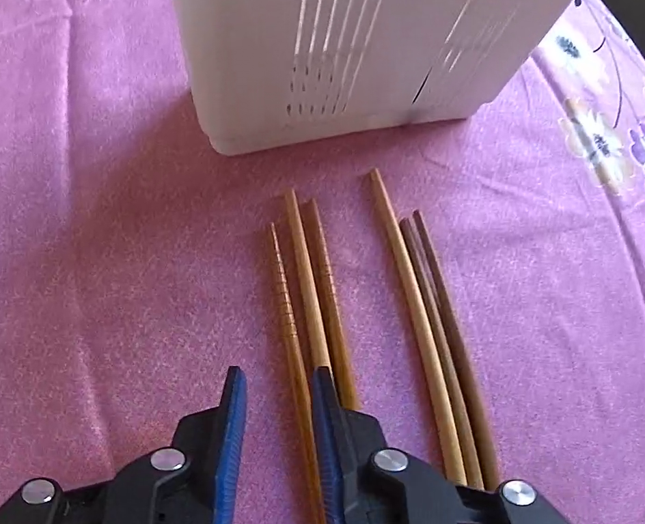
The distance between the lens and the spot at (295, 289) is 156 mm.
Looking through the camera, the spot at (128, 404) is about 134 mm away.
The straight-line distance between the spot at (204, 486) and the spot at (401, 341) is 102 mm.
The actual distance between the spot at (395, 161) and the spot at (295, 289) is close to 72 mm.
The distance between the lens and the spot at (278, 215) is 163 mm.
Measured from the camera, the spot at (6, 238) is 142 mm away.
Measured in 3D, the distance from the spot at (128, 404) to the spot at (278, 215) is 92 mm.
